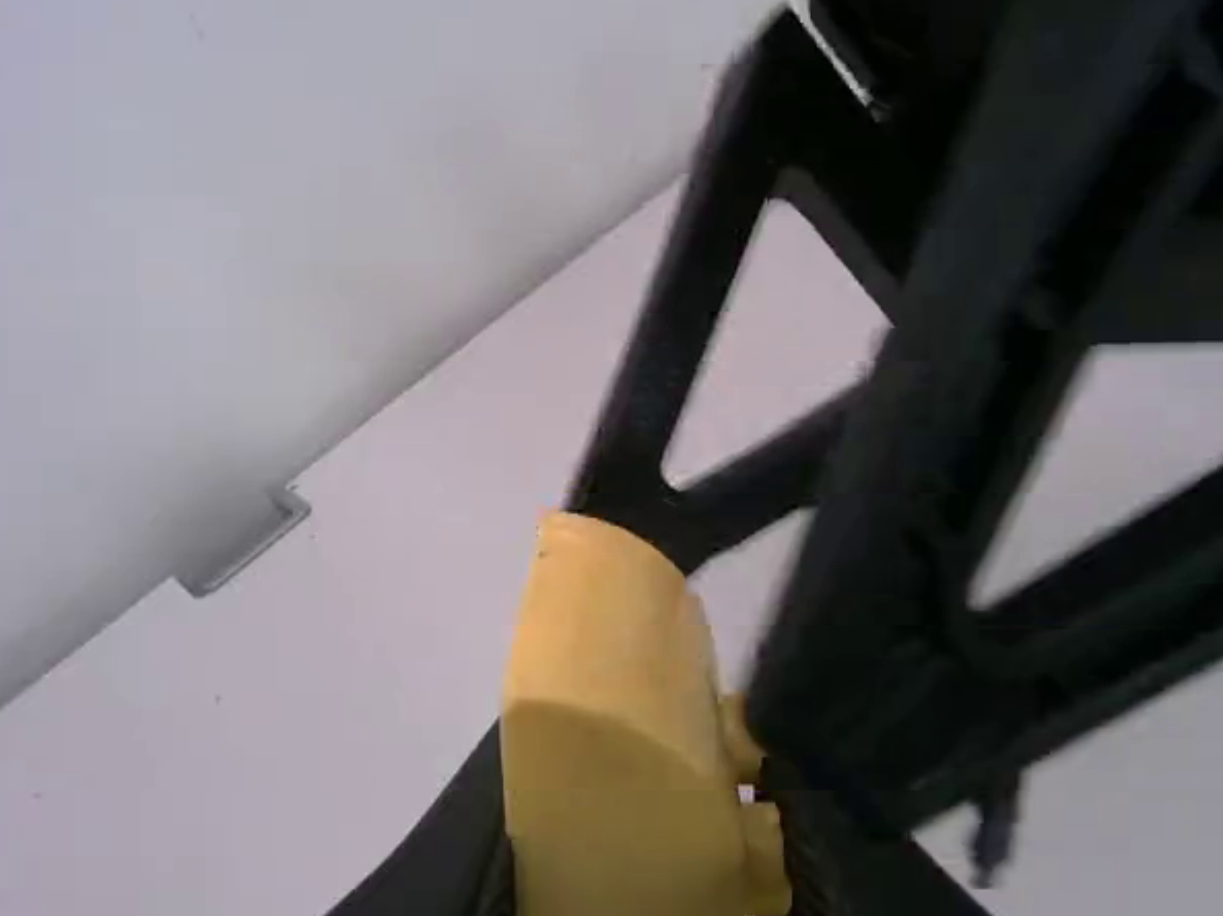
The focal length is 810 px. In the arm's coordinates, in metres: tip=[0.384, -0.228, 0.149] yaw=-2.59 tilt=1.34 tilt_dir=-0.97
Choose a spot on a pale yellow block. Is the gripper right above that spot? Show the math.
Pale yellow block: pixel (617, 739)
Where the gripper would land: (656, 727)
Error right in the picture ~ 0.003 m
Error up in the picture ~ -0.018 m
Picture right, in the arm's axes = (cos(yaw), sin(yaw)) = (cos(-2.59), sin(-2.59)) = (-0.852, -0.524)
Picture up, in the arm's axes = (-sin(yaw), cos(yaw)) = (0.524, -0.852)
Move = error right * picture right + error up * picture up = 0.003 * (-0.852, -0.524) + (-0.018) * (0.524, -0.852) = (-0.012, 0.014) m
Target = tip + move = (0.384, -0.228) + (-0.012, 0.014) = (0.372, -0.214) m
Length of the move = sqrt((-0.012)**2 + 0.014**2) = 0.018 m
Lined up (within 0.02 m)? 0.018 < 0.02, so yes
